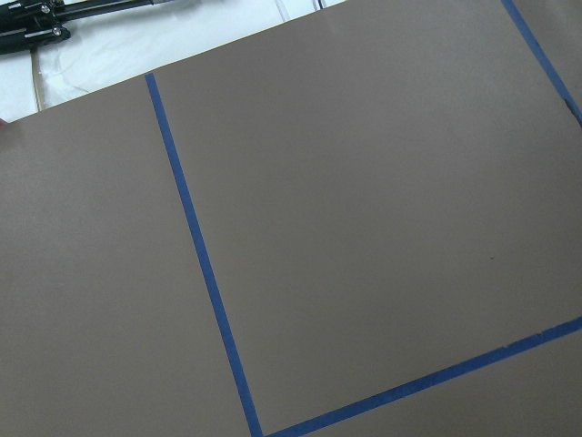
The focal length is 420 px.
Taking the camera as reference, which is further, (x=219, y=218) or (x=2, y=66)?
(x=2, y=66)

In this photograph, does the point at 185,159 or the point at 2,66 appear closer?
the point at 185,159

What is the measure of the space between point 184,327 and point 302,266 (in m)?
0.127

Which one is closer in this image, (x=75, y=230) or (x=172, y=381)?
(x=172, y=381)

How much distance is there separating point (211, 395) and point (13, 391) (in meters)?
0.192

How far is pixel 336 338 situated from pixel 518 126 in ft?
0.924

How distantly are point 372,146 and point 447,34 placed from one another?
0.514 feet

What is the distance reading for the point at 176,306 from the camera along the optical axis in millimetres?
409

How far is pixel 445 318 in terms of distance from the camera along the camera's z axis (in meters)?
0.388

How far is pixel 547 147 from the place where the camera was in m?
0.422

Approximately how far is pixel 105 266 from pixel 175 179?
4.37 inches

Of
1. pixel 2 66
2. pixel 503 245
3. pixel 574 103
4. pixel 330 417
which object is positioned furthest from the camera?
pixel 2 66

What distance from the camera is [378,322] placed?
392mm

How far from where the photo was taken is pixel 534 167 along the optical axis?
418 millimetres

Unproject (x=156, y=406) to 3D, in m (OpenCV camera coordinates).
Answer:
(-0.123, 0.170, 0.388)

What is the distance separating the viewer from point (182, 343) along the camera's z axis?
400 mm

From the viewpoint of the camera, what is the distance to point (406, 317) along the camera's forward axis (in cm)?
39.1

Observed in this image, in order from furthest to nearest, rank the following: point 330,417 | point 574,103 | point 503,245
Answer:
point 574,103, point 503,245, point 330,417

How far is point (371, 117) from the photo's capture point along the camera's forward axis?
444 millimetres

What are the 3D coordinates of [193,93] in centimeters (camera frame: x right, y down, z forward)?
(-10.8, -14.1, 46.7)

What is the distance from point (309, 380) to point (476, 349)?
152 mm

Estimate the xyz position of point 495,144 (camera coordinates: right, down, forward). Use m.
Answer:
(0.206, -0.077, 0.427)

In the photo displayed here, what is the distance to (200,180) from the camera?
0.440 meters
